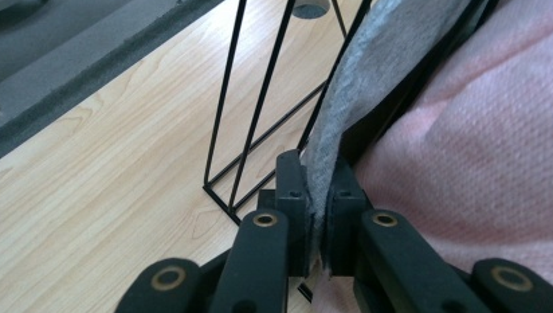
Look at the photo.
From the camera's point of view, is the pink knitted cloth at column 477, row 171 or the table at column 94, row 171 farther away? Answer in a sentence. Answer: Of the table at column 94, row 171 and the pink knitted cloth at column 477, row 171, the one sitting further away is the table.
Could you work out the distance between the pink knitted cloth at column 477, row 171 and the table at column 94, row 171, in cm? Answer in a sentence. Answer: A straight line from the pink knitted cloth at column 477, row 171 to the table at column 94, row 171 would be 27.4 cm long.
In the actual world, the spot at pixel column 27, row 124 is how far from the spot at pixel column 26, row 234, in cm? Answer in a sentence. Answer: The spot at pixel column 27, row 124 and the spot at pixel column 26, row 234 are 104.5 cm apart.
For this image, determine the depth of the spot at pixel column 377, row 207. [cm] Answer in a sentence. Answer: The spot at pixel column 377, row 207 sits 9.6 cm from the camera.
Could you estimate how far the spot at pixel column 278, row 117 is from the camera, in cm? Answer in a sentence. Answer: In this image, the depth of the spot at pixel column 278, row 117 is roughly 26.5 cm.
the depth at the spot at pixel column 438, row 159, in cm? Answer in a sentence. Answer: The range from the camera to the spot at pixel column 438, row 159 is 8.5 cm.
So which is further, the spot at pixel column 26, row 234 or the spot at pixel column 77, row 139? Answer in a sentence. Answer: When the spot at pixel column 26, row 234 and the spot at pixel column 77, row 139 are compared by camera distance, the farther is the spot at pixel column 77, row 139.
